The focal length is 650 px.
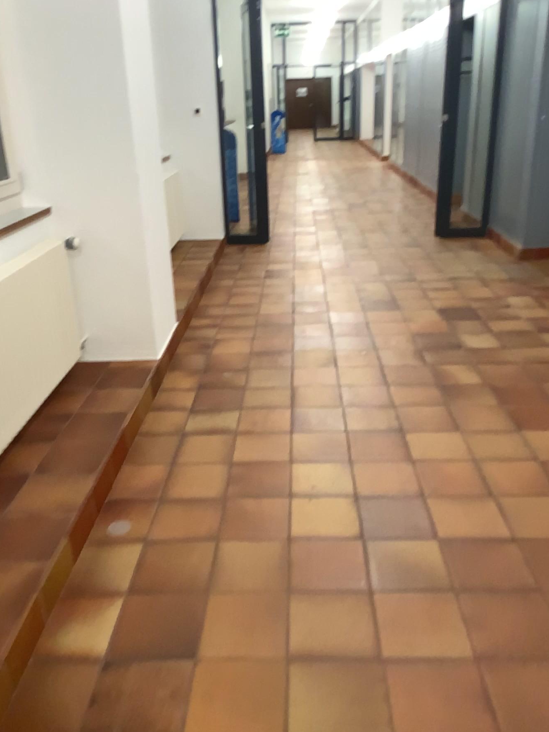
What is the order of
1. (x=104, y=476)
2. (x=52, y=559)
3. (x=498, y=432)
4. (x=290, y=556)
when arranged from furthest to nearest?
(x=498, y=432) → (x=104, y=476) → (x=290, y=556) → (x=52, y=559)

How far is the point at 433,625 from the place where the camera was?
1.87 meters

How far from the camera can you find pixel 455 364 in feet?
11.9

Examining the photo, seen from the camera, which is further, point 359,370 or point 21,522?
point 359,370

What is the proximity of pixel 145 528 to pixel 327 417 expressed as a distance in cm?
109

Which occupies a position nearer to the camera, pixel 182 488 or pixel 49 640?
pixel 49 640

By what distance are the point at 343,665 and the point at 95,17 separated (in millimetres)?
2810

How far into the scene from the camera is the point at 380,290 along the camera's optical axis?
4.90m

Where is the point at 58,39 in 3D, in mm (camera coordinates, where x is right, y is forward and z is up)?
(-984, 2943, 1487)

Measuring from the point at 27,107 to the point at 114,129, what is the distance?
1.35 feet

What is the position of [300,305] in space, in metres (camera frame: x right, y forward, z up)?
(0.18, 4.64, 0.43)

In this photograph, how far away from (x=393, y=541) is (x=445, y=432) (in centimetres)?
83

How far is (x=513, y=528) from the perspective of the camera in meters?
2.26

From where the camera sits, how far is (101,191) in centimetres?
320

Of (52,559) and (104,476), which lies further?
(104,476)

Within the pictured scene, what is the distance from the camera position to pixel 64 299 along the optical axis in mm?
3199

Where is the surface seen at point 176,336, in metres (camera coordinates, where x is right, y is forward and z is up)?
(-0.62, 4.11, 0.18)

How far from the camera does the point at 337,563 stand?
212 cm

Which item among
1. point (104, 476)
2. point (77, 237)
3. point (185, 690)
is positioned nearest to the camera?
point (185, 690)

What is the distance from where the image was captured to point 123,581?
2068mm

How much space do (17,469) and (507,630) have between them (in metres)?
1.77

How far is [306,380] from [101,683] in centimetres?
202

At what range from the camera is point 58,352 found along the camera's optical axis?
3.07 m
